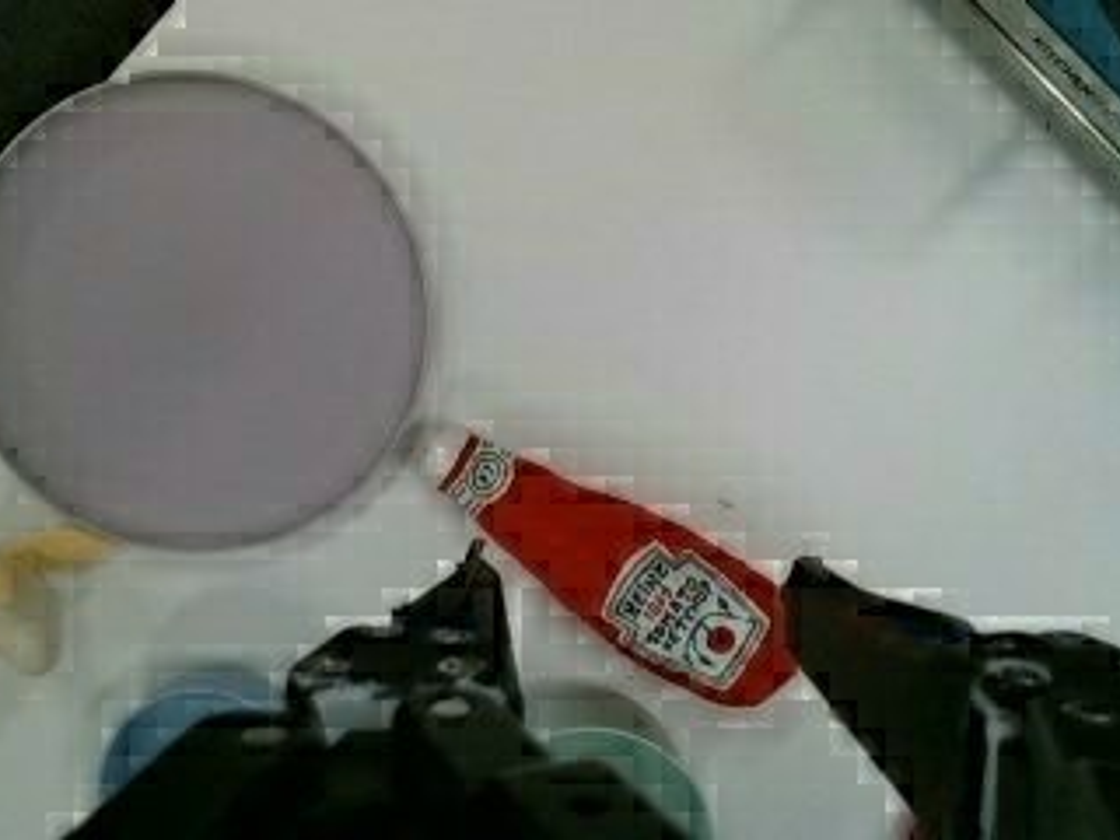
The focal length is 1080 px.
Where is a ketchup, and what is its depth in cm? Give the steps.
Pixel: (673, 600)
Edges: (425, 453), (794, 674)
Span in the image = √((794 − 425)² + (674 − 453)²) = 430 px
Real span ≈ 20.9 cm
Depth = focal length × real span ÷ span in the image = 1080 × 20.9 ÷ 430 = 52.5 cm
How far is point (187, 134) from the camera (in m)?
0.540
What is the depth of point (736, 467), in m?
0.571
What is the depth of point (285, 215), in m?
0.547
